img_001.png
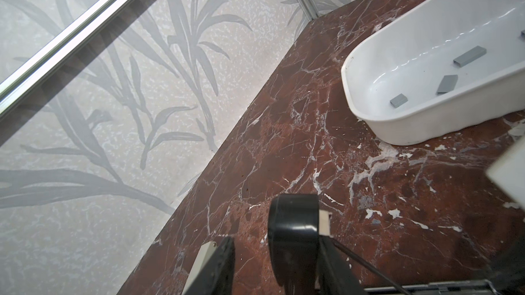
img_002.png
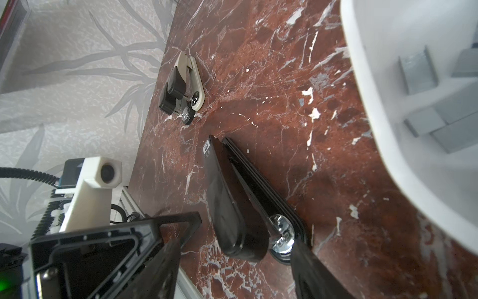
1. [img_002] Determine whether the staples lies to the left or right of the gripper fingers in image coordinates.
Right
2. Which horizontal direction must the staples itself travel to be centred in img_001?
Left
